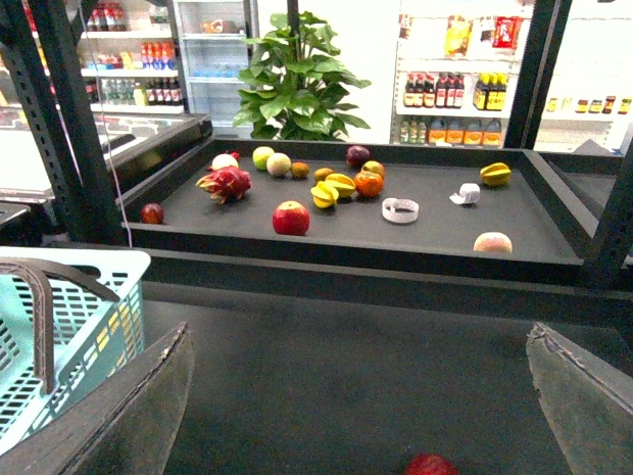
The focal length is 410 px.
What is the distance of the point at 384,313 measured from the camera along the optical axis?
75.9cm

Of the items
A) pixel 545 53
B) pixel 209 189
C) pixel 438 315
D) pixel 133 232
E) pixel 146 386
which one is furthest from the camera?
pixel 545 53

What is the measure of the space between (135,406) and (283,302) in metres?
0.724

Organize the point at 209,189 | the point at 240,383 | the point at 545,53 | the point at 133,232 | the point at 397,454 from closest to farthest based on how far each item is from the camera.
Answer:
the point at 397,454, the point at 240,383, the point at 133,232, the point at 209,189, the point at 545,53

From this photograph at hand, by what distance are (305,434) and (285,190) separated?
2.686 ft

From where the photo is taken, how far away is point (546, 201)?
1084 mm

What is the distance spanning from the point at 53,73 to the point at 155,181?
17.42 inches

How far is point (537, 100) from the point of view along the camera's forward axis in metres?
1.519

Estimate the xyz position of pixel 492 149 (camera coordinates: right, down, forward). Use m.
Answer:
(0.582, -0.290, 1.338)

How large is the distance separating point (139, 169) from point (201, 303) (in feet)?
1.948

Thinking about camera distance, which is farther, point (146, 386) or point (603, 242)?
point (603, 242)

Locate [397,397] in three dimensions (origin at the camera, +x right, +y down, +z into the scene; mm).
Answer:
(120, 238, 598)

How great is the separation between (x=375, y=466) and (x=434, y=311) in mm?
332

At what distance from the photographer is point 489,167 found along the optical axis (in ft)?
3.995

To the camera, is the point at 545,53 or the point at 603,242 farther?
the point at 545,53

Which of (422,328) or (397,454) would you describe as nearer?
(397,454)

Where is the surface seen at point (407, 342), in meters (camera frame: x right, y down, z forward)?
(0.156, 0.180, 0.693)

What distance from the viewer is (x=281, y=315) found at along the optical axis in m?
0.761

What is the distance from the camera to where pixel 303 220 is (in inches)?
38.73

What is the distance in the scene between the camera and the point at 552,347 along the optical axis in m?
0.088

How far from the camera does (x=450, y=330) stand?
716mm

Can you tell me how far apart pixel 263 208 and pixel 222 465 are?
734 mm

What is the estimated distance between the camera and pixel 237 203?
1.178m
